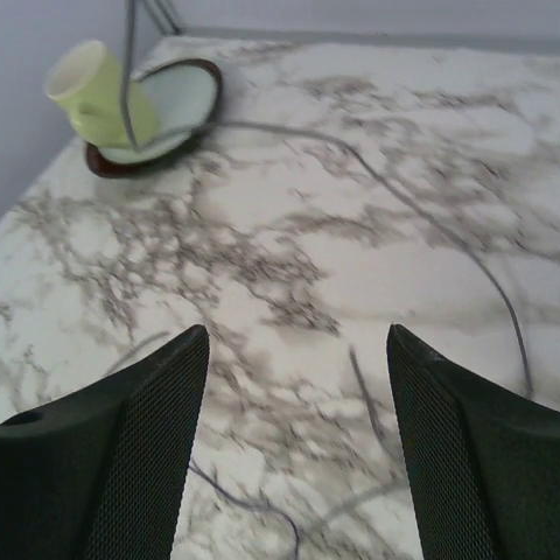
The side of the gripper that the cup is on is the left.
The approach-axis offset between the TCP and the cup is 372 millimetres.
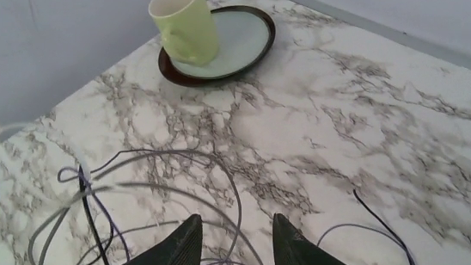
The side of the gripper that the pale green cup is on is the left.
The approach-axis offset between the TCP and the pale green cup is 394 millimetres.
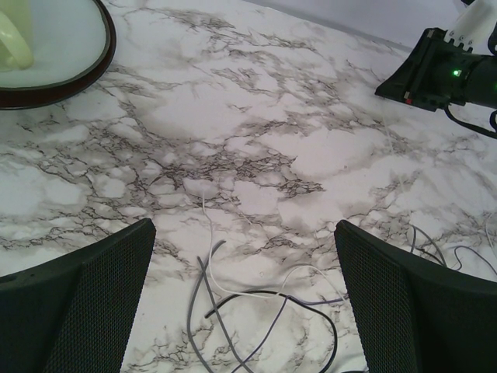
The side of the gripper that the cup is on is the left.
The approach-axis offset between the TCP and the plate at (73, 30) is 262 millimetres.
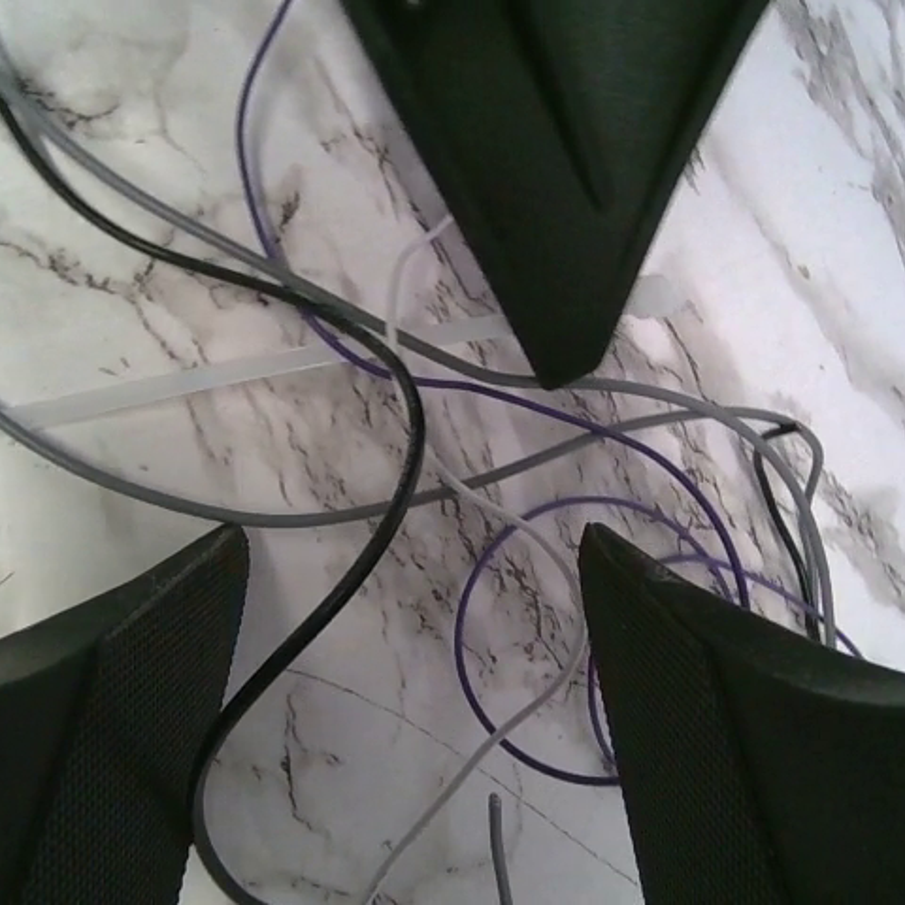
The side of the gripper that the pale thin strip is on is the left.
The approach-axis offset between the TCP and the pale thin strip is 14 millimetres.
